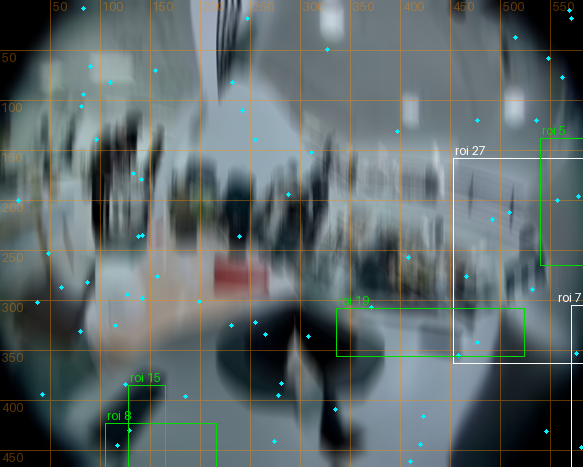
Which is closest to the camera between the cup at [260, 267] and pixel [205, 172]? the cup at [260, 267]
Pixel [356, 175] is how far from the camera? about 5.38 metres
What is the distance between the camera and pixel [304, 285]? about 1.87 metres
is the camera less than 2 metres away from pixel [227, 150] nope
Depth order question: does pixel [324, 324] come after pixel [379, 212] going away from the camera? nope
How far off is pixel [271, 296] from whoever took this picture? about 0.43 metres
